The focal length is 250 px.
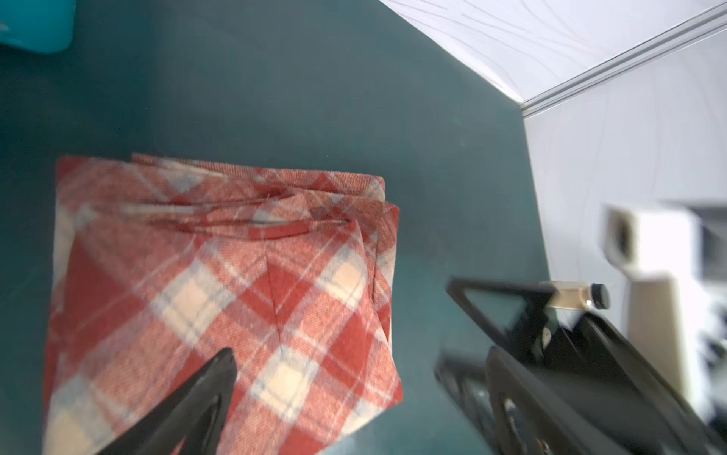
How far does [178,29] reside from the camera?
0.221 m

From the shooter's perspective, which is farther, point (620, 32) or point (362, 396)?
point (620, 32)

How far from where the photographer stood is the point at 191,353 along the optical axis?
182mm

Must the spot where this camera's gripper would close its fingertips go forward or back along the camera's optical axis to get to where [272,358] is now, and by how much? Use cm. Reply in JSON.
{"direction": "forward", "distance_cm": 11.3}

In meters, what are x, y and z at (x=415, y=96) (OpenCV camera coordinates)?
(0.089, -0.184, 0.404)

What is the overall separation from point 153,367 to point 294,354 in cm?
9.5

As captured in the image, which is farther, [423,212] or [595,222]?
[595,222]

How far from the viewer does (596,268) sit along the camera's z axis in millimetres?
547

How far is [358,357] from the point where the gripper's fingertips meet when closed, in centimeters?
16.8

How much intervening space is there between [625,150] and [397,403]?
65.2 cm

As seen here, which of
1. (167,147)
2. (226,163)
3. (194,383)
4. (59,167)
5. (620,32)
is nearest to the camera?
(194,383)

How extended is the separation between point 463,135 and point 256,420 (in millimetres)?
482

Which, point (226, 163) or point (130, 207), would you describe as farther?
point (226, 163)

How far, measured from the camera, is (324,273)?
0.785 feet

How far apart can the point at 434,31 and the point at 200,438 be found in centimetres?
57.4

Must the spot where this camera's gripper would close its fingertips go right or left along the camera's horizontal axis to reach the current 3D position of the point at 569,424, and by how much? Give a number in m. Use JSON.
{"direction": "right", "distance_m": 0.051}

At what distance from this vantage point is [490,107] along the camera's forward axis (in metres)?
0.555

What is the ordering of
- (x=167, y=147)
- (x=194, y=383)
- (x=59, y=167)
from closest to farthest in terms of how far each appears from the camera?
(x=194, y=383), (x=59, y=167), (x=167, y=147)

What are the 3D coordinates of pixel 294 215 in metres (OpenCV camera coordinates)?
(-0.062, -0.004, 0.239)

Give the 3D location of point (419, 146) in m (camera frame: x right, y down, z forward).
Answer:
(0.091, -0.105, 0.389)

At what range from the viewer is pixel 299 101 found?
0.918 feet

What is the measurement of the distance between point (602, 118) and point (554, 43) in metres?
0.199

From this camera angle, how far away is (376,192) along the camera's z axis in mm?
301

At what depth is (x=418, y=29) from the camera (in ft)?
1.442

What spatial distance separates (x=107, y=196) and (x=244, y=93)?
0.451ft

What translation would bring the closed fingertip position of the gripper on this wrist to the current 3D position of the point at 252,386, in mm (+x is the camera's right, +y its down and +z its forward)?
(-82, 69, 102)

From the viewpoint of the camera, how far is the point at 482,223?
457 mm
